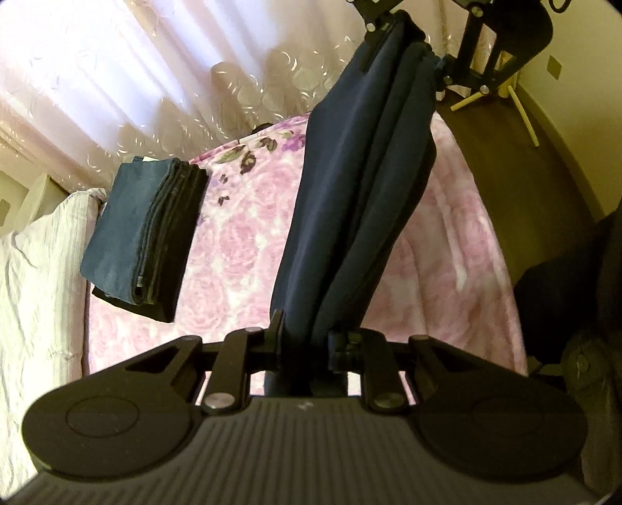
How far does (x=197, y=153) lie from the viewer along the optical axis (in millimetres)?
1325

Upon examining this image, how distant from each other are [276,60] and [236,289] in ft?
2.996

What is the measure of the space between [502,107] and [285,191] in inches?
48.80

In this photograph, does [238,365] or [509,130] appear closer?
[238,365]

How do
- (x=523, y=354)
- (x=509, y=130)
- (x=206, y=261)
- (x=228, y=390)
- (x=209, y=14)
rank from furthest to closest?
1. (x=509, y=130)
2. (x=209, y=14)
3. (x=206, y=261)
4. (x=523, y=354)
5. (x=228, y=390)

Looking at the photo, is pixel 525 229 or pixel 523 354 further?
pixel 525 229

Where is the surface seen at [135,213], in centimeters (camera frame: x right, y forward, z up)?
(-34.0, 51.8, 8.1)

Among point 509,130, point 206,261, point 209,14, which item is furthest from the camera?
point 509,130

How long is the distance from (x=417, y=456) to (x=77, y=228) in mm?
902

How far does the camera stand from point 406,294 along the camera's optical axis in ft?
1.299

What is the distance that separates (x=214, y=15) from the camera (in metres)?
0.711

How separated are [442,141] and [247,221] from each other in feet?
1.309

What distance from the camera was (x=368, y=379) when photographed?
0.234ft

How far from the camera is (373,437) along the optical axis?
0.162ft

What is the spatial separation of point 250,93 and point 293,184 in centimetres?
78.4

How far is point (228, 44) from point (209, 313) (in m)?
0.936

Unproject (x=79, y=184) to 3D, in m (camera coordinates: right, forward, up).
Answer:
(-1.213, 1.201, 0.377)

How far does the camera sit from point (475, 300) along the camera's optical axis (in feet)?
1.173

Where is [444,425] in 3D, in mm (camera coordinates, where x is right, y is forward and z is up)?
(30, 49, -37)

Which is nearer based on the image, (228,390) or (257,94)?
(228,390)

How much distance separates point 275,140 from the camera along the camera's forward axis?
59.4cm

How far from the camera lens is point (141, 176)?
1.805 ft

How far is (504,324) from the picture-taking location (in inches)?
13.07
